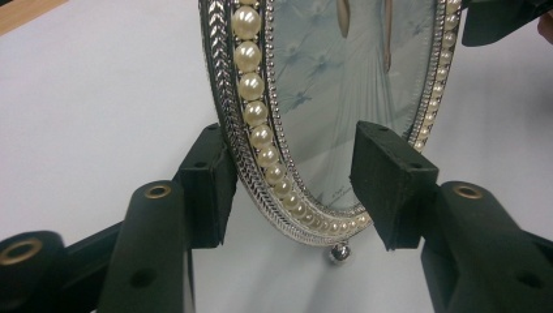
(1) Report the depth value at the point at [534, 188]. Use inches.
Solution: 7.2 inches
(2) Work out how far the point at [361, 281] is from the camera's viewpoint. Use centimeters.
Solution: 14.6 centimeters
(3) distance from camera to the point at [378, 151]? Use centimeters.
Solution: 8.7 centimeters
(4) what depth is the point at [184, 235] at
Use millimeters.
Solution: 62 millimeters
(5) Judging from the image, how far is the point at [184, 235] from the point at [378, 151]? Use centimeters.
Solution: 6.1 centimeters
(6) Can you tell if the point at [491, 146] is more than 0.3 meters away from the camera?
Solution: no
